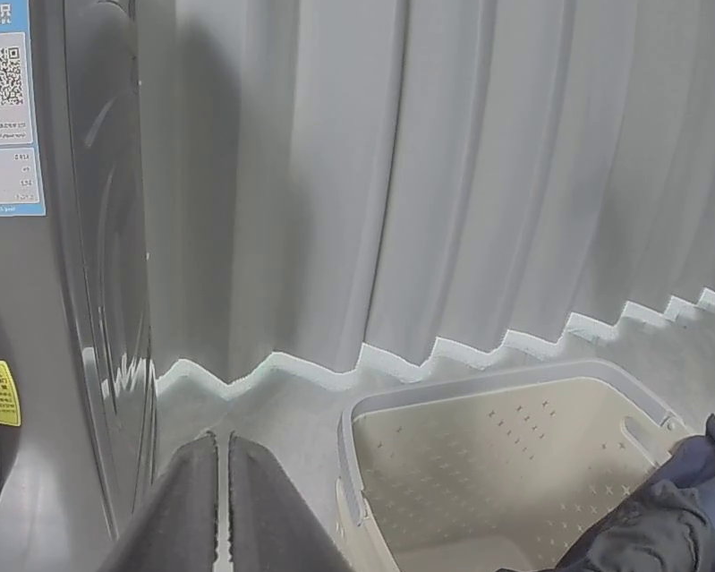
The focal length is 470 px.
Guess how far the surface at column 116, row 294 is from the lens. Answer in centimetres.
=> 34.6 centimetres
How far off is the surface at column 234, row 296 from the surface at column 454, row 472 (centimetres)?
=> 47.4 centimetres
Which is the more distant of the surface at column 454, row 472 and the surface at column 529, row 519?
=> the surface at column 529, row 519
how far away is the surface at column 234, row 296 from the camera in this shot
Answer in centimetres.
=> 84.5 centimetres
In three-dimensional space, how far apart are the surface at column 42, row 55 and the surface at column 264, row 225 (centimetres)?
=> 66.9 centimetres
